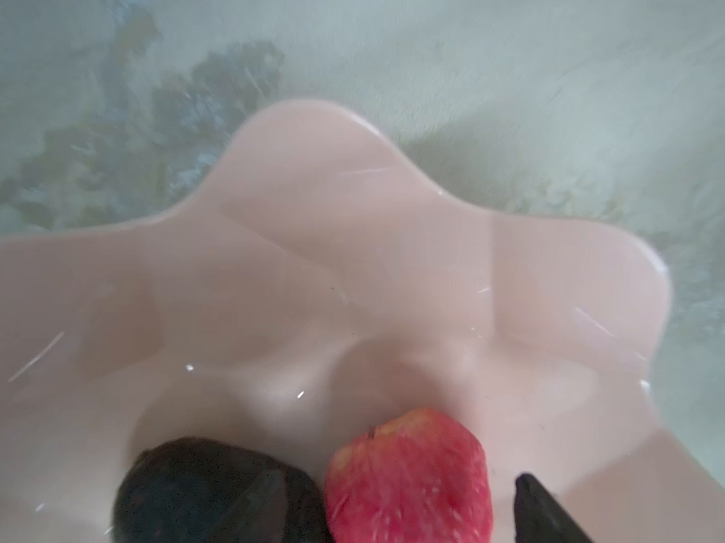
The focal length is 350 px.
Query: Suppose the image is mirrored so that its top and bottom trade places. Is the blackish avocado then on the left or right side?
1: right 2: left
Result: 2: left
Query: Is the strip of image to the left of the blackish avocado wider than the strip to its right?
1: yes 2: no
Result: 2: no
